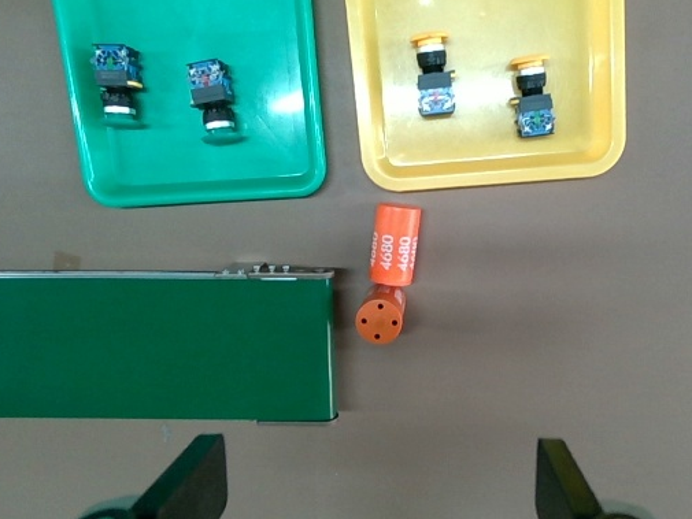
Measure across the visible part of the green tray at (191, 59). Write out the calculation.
Physical span ≈ 25.1 cm
Edge pixels: (64, 71), (314, 49)
Span in pixels = √((314 - 64)² + (71 - 49)²) = 251 px
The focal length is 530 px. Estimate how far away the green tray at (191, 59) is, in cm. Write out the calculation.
Distance from the camera = focal length × physical span / span in pixels = 530 × 25.1 / 251 = 53.0 cm
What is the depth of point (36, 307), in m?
0.521
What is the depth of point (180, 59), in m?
0.546
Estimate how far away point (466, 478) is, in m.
0.628
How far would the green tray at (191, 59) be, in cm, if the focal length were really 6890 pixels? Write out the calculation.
Distance from the camera = focal length × physical span / span in pixels = 6890 × 25.1 / 251 = 689.0 cm
